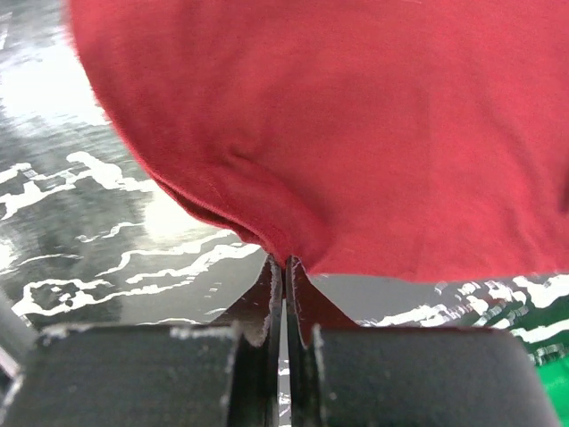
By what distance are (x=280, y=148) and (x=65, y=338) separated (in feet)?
0.473

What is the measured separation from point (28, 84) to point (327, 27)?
123mm

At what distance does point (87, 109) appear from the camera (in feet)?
0.484

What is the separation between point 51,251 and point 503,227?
0.850 feet

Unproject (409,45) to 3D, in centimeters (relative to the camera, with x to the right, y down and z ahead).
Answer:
(5.6, -7.5, 15.4)

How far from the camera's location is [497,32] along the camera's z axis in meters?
0.160

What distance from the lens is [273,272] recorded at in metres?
0.120

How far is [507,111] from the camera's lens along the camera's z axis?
0.589ft

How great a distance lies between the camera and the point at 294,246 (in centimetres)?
18.9

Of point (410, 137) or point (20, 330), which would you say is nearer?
point (410, 137)

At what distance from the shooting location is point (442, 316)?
0.261 meters

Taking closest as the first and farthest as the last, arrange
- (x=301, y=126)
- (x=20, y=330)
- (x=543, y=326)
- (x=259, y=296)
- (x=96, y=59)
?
(x=259, y=296), (x=96, y=59), (x=301, y=126), (x=20, y=330), (x=543, y=326)

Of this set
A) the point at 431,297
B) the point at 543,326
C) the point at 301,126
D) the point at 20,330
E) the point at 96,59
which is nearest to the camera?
the point at 96,59

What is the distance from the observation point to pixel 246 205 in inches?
6.82

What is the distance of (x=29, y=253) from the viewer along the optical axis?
0.576ft

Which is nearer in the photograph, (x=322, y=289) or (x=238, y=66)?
(x=238, y=66)

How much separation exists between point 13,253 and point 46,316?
0.148 ft

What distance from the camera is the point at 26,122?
0.146 meters

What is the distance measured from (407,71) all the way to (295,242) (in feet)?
0.327

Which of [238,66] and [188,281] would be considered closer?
[238,66]

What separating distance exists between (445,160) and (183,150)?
0.443 feet

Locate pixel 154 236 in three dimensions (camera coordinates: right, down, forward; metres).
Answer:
(-0.068, 0.012, 0.184)

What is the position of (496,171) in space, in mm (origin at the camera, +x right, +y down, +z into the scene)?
(120, -24, 195)
